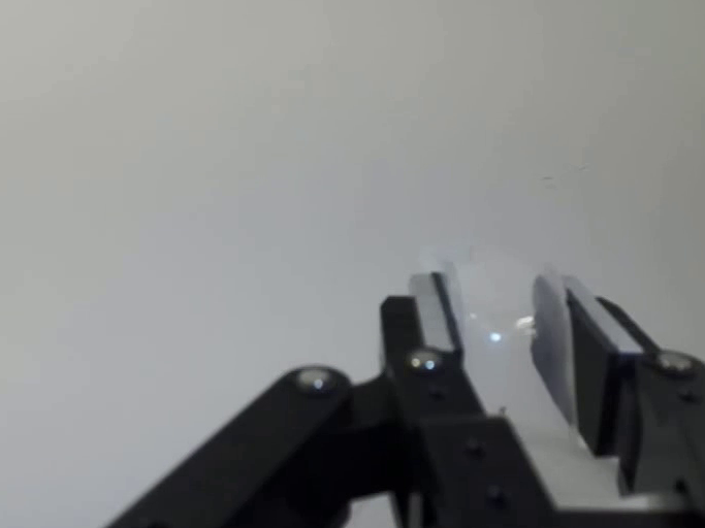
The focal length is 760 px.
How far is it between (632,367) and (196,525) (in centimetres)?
7.4

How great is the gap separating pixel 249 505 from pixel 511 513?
0.105ft

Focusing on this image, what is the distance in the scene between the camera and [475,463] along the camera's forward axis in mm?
95

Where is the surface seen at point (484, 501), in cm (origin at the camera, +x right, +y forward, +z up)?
(1.5, 8.9, -2.7)

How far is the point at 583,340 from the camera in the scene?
13.8 centimetres

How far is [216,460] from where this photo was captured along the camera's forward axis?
102 mm

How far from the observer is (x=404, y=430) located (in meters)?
0.112

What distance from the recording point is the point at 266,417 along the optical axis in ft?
0.366

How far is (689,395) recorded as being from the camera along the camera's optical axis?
11.2 centimetres

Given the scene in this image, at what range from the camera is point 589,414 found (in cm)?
13.5

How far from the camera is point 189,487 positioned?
9.8 centimetres

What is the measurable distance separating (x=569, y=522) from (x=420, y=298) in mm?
70

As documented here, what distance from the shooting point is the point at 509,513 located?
86mm

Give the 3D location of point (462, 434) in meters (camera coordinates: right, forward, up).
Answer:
(0.014, 0.100, -0.022)

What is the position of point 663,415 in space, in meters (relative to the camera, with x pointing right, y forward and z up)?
(0.042, 0.104, -0.021)
